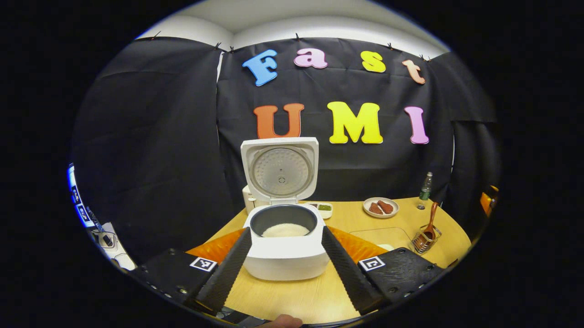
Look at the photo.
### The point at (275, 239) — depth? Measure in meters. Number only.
0.263

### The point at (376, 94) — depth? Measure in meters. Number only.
0.703

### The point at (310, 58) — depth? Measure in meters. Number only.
0.700

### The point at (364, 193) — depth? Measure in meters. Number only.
0.832

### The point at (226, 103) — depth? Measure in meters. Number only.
0.815

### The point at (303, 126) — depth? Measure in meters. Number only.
0.828

